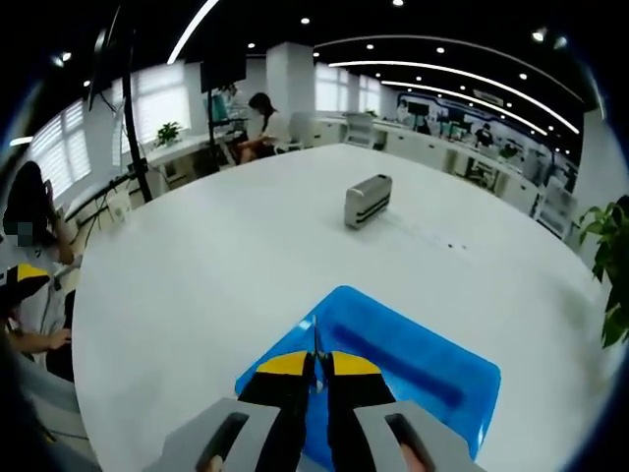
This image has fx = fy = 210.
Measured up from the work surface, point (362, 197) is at 0.059 m.
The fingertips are 0.059 m off the work surface.
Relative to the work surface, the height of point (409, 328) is 0.049 m.
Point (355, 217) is 0.025 m above the work surface.
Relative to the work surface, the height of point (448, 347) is 0.049 m.
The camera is 0.187 m above the work surface.
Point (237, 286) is 0.000 m above the work surface.
